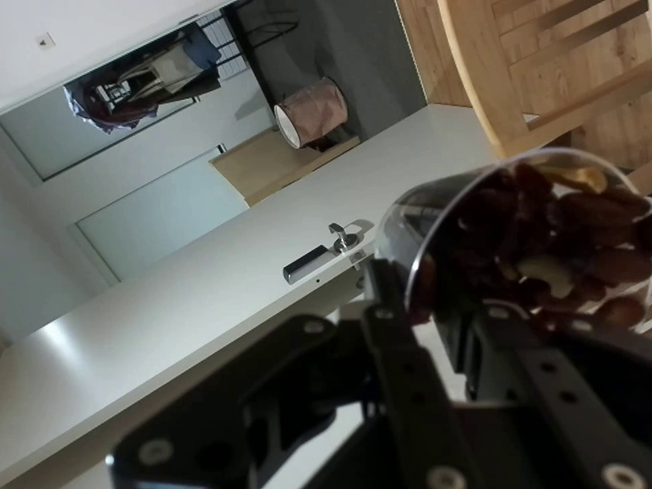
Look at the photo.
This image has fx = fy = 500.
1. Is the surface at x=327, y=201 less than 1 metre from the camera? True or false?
False
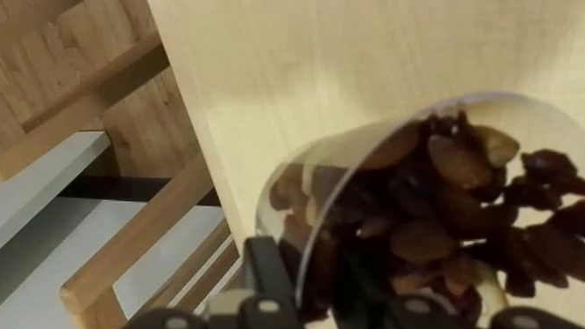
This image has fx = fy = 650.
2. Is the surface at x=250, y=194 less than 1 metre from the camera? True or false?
True
